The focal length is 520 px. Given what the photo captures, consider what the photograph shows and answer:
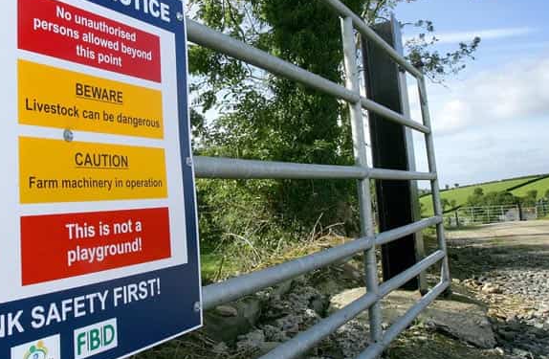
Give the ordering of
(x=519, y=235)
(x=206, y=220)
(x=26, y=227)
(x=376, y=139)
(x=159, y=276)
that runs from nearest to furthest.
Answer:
(x=26, y=227) → (x=159, y=276) → (x=376, y=139) → (x=206, y=220) → (x=519, y=235)

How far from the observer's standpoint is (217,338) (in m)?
2.59

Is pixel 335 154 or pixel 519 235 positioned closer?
pixel 335 154

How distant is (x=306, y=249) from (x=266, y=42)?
12.1ft

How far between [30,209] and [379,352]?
199 cm

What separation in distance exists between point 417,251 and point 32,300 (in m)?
4.44

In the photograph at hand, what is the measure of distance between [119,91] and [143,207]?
0.26 metres

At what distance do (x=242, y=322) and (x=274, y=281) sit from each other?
1244 mm

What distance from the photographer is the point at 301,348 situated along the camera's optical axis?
179 cm

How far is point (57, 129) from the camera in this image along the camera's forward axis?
944 millimetres

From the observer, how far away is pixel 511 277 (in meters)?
6.84

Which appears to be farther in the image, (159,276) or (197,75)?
(197,75)

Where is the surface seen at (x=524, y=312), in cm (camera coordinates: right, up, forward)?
(219, -117, 487)

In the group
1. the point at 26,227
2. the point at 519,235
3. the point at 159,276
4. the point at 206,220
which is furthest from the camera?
the point at 519,235

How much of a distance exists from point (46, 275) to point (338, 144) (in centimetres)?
635

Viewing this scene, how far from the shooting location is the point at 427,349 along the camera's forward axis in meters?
3.28

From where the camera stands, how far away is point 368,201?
248cm

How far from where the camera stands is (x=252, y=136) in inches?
271

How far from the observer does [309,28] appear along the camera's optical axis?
731 centimetres

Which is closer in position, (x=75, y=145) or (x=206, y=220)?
(x=75, y=145)

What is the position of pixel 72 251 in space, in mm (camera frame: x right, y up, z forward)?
(-381, -135, 953)

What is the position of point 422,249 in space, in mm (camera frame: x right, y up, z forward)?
(1380, -655, 5097)

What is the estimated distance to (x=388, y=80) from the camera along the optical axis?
4950 mm
